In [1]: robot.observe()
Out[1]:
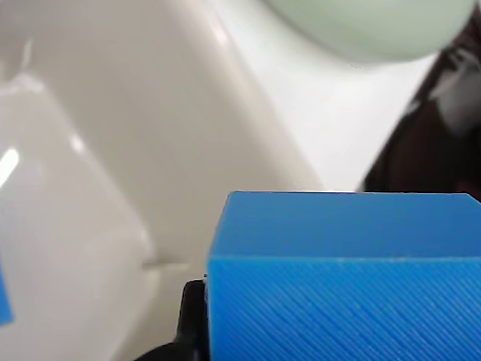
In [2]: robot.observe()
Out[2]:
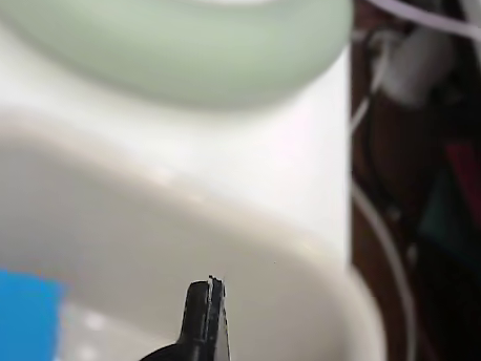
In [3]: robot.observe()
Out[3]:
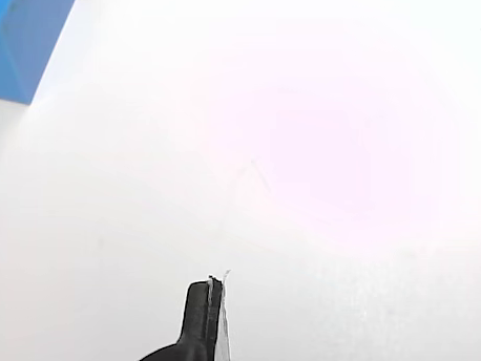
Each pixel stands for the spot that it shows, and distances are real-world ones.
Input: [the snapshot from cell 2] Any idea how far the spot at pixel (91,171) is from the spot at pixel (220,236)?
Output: 6.0 centimetres
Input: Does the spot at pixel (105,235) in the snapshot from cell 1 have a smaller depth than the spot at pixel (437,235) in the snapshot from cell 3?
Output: No
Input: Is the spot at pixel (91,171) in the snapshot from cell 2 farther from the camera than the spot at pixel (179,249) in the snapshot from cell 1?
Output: No
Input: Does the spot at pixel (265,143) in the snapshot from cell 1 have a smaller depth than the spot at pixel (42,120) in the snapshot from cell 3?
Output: No
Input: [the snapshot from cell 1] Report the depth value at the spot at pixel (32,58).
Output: 30.7 centimetres
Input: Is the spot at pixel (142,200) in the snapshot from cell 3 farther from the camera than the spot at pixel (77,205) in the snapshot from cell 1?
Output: No
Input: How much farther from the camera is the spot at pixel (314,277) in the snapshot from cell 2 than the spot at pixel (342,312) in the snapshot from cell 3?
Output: 8.5 centimetres
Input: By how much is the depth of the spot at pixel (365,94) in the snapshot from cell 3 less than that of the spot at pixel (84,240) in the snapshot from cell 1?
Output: 6.6 centimetres
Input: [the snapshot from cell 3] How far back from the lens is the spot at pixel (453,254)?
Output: 23.0 centimetres
